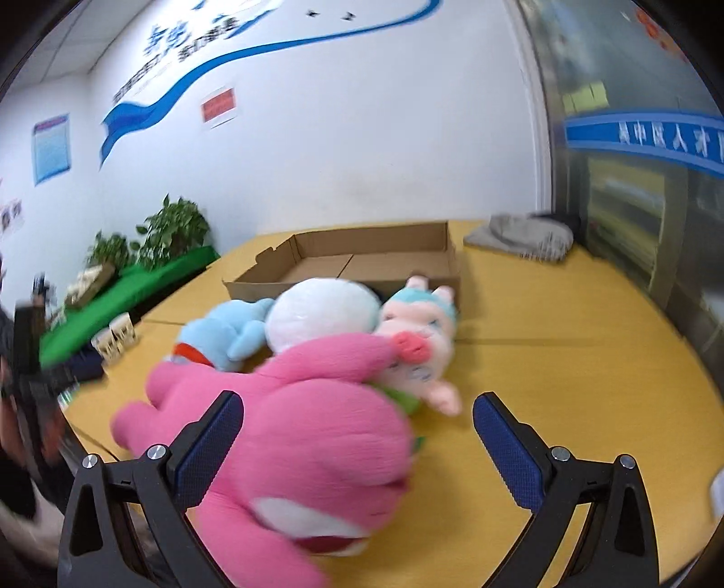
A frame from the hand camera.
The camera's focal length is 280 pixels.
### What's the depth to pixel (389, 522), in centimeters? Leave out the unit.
20.3

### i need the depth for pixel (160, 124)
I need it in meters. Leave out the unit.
1.090

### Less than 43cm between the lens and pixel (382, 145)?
no

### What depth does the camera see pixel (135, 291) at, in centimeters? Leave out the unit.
99.5

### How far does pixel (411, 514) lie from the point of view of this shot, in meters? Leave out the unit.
0.206

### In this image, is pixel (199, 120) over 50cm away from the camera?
yes

